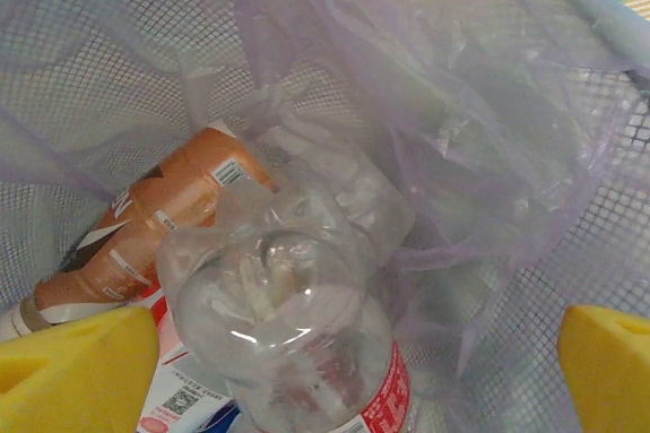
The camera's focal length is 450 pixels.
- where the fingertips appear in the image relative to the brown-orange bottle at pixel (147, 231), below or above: below
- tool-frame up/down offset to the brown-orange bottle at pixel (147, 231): down: 2.2in
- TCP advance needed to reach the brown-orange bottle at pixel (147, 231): 4.7in
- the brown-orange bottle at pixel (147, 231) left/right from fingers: left: 4.1in
